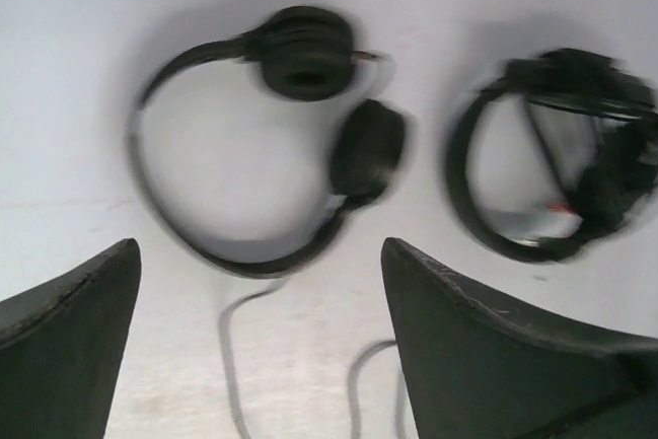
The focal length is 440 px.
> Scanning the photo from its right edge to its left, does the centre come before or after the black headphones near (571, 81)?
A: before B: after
B
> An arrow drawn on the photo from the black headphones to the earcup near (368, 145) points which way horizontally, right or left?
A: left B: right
A
